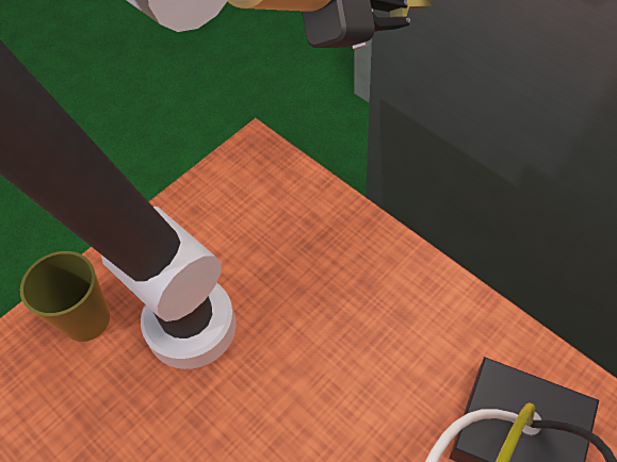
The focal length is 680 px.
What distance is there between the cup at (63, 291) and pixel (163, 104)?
About 1529 mm.
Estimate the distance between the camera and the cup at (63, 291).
About 694 mm.
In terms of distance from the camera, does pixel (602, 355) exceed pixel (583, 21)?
Yes.
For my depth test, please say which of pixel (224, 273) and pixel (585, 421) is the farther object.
Pixel (224, 273).
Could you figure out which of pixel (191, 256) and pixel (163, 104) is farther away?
Pixel (163, 104).
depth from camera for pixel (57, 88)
About 2197 mm.
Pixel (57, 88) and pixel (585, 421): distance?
About 2010 mm.
